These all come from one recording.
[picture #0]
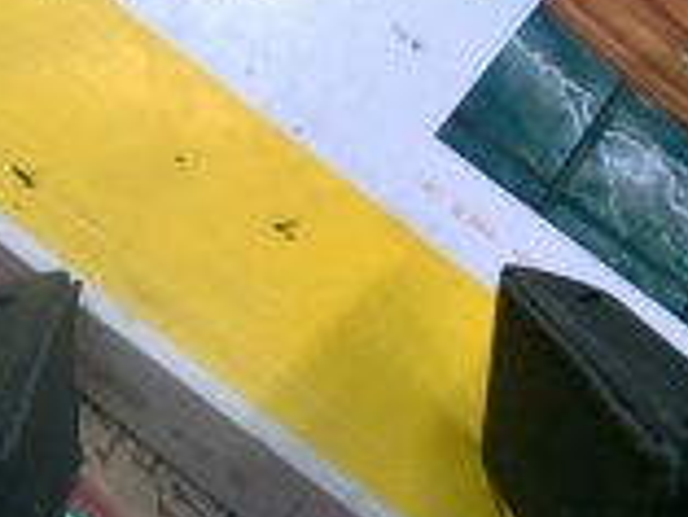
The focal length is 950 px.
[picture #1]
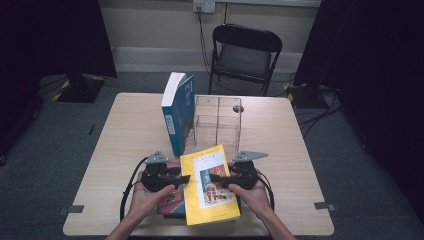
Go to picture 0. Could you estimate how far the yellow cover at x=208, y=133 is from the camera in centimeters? 10.6 cm
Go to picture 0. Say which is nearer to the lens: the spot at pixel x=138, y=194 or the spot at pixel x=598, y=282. the spot at pixel x=138, y=194
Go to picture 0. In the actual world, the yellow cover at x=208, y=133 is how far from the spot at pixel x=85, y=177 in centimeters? 1.6 cm
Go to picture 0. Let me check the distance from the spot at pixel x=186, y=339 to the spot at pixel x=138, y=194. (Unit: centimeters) 1.7 cm
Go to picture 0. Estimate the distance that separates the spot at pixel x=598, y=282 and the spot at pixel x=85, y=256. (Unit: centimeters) 6.1 cm
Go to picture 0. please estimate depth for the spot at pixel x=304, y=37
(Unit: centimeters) 12.0 cm
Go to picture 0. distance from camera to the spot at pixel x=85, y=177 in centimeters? 9.6 cm
